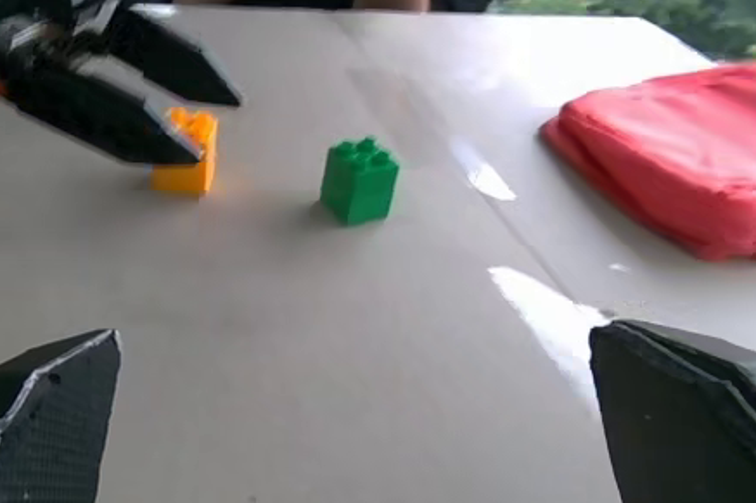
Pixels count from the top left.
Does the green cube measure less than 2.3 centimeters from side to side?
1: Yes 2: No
2: No
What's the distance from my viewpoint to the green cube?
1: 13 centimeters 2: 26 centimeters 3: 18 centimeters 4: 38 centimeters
4: 38 centimeters
